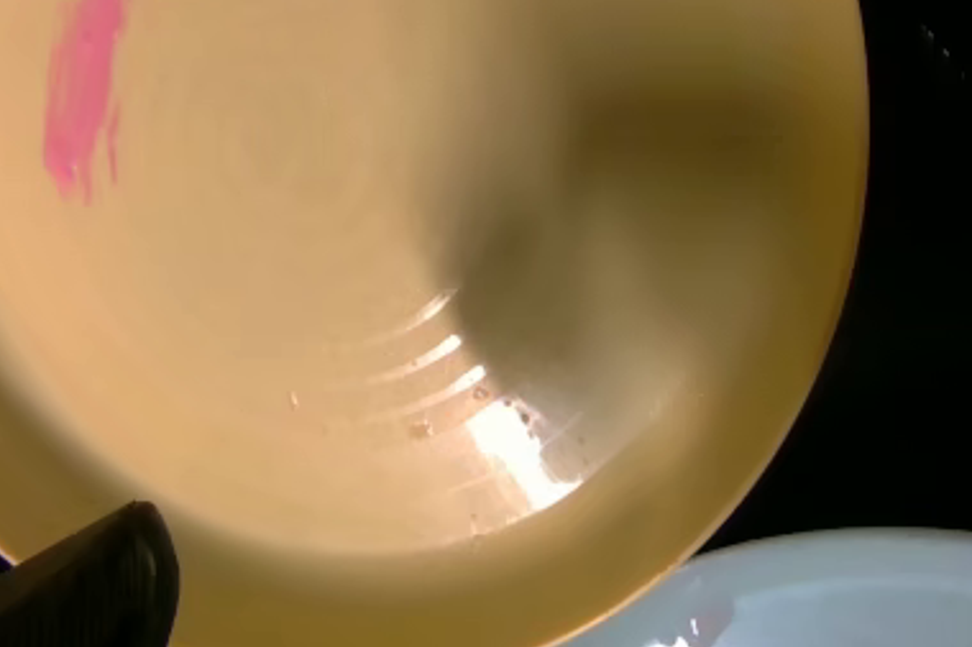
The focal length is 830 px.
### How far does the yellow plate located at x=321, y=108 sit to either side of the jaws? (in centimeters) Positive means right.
-4.3

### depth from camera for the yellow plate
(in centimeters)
14.8

